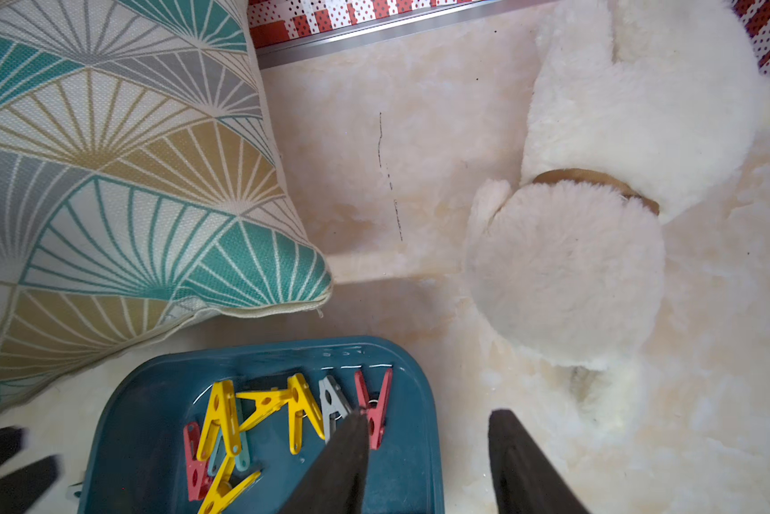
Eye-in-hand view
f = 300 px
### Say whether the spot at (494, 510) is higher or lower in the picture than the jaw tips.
lower

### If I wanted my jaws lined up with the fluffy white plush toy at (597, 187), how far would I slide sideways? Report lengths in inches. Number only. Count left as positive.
-3.9

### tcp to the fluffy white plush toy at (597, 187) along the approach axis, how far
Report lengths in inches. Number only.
4.5

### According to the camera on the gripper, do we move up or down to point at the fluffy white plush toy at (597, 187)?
up

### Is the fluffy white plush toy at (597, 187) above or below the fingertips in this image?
above

